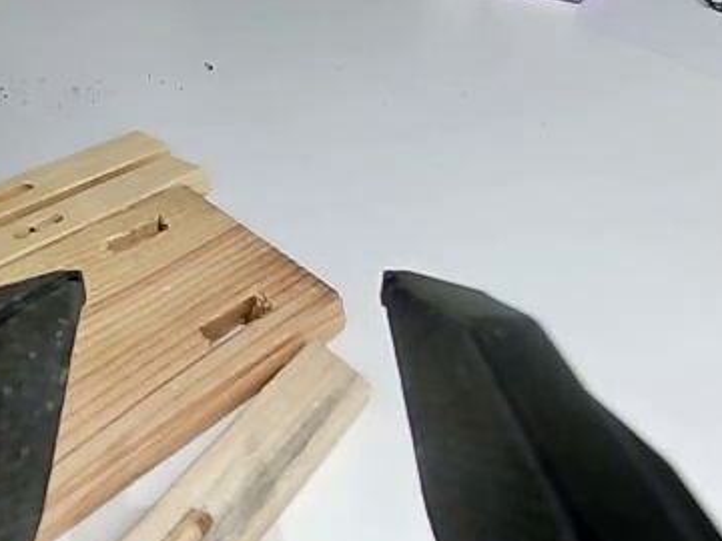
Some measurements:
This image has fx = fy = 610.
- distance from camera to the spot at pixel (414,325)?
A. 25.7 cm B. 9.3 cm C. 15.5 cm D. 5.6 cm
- B
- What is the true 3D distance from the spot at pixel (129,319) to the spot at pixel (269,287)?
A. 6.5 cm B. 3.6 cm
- A
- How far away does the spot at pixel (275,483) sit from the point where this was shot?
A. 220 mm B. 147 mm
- A
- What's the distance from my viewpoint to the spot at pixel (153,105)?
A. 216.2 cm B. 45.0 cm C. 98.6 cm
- B
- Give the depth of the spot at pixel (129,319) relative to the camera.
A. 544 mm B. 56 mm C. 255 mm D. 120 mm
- C
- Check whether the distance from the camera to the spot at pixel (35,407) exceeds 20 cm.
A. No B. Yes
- A
